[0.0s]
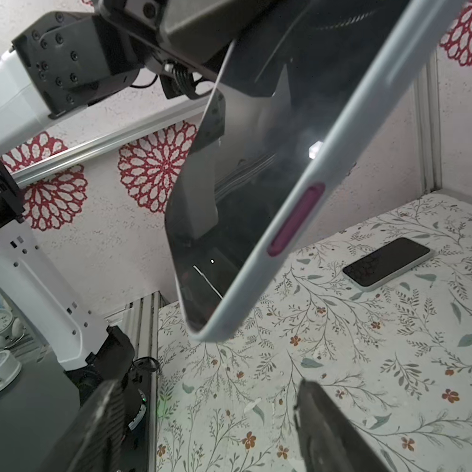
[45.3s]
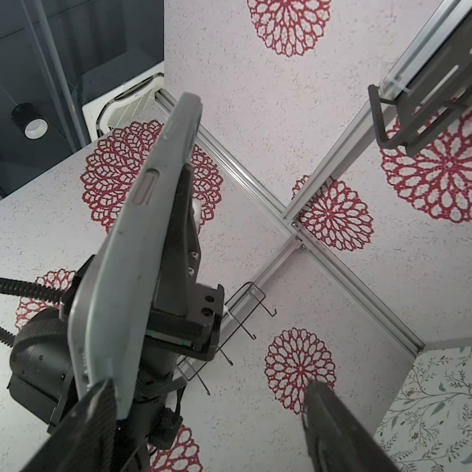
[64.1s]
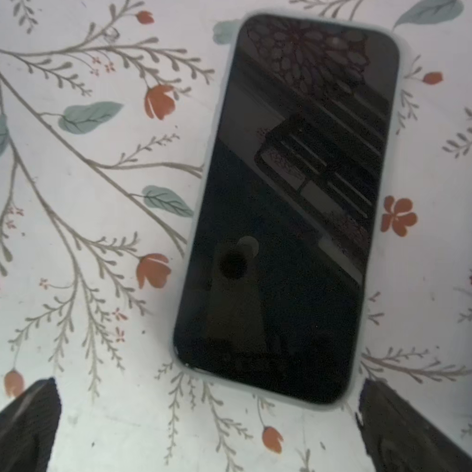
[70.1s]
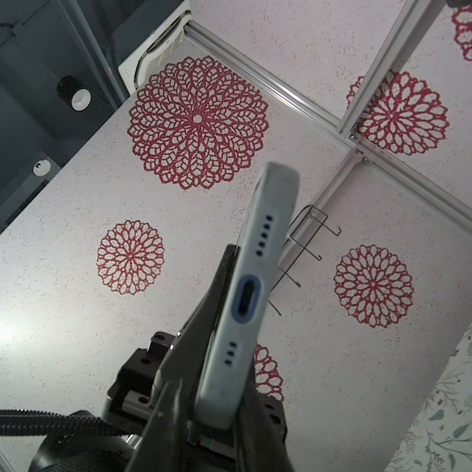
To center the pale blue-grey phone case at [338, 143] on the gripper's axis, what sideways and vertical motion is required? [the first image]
Depth aside, aligning with the pale blue-grey phone case at [338, 143] needs a move of 0.028 m right and 0.071 m up.

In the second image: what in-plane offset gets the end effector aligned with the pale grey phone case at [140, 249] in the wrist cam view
For a straight-on approach to the pale grey phone case at [140, 249], shift the end effector 0.020 m left and 0.038 m up.

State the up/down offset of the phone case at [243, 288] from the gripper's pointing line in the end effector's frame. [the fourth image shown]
In the gripper frame, the phone case at [243, 288]'s up/down displacement from the approach line is 0.035 m up.

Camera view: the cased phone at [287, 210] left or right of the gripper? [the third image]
To center on the cased phone at [287, 210], the arm must translate right.

